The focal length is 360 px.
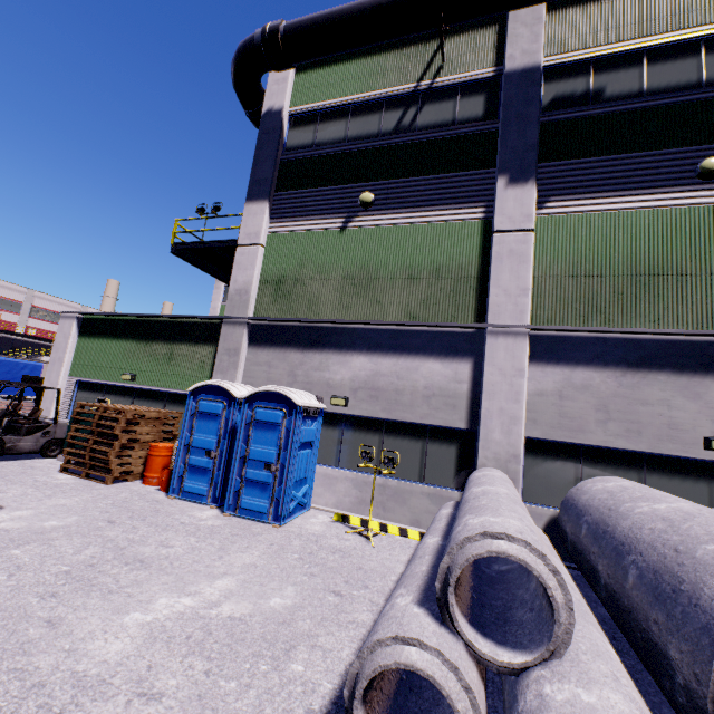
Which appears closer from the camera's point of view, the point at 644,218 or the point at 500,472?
the point at 500,472

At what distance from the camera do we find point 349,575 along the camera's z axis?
5824mm

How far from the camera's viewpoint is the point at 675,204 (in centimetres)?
812

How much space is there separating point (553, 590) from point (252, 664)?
2.99 m

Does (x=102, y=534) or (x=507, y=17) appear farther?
(x=507, y=17)

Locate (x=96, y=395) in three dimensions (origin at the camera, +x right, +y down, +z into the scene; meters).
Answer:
(-9.68, 1.43, 13.27)

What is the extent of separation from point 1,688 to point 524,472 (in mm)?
8607

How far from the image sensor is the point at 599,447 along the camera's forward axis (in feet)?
25.6

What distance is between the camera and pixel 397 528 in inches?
321

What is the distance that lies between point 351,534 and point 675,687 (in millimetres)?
5646

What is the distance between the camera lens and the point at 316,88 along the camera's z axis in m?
12.3

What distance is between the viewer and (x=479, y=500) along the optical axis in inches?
178

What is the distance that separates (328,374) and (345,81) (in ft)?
32.4

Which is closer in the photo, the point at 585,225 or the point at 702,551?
the point at 702,551

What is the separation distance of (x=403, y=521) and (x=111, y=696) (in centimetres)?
670

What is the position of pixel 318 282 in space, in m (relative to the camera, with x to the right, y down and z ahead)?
(-1.17, -2.25, 10.84)

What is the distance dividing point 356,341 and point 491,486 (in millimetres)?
5627

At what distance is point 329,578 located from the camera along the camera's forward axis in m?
5.62

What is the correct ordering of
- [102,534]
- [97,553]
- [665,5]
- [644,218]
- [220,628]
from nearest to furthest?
[220,628] → [97,553] → [102,534] → [644,218] → [665,5]

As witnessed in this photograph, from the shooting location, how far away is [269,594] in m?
4.95

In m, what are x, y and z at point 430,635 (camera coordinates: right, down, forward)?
(0.58, 2.20, 2.83)

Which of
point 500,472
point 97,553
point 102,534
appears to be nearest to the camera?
point 97,553

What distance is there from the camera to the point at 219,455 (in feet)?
28.5
